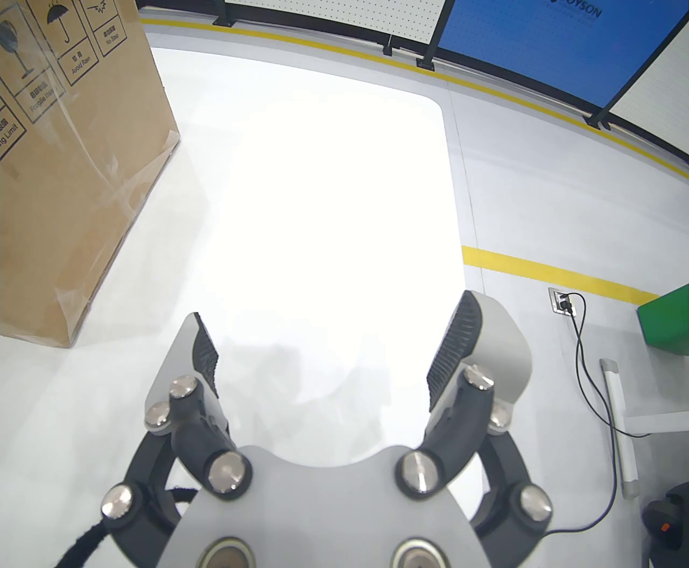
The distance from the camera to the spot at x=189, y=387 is 3.1 inches.
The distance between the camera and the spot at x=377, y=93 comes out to 14.8 inches.
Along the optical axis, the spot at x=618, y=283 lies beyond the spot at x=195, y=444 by 42.7 inches.
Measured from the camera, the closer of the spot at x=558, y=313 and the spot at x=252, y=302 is the spot at x=252, y=302.
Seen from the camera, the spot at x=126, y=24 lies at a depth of 6.1 inches.
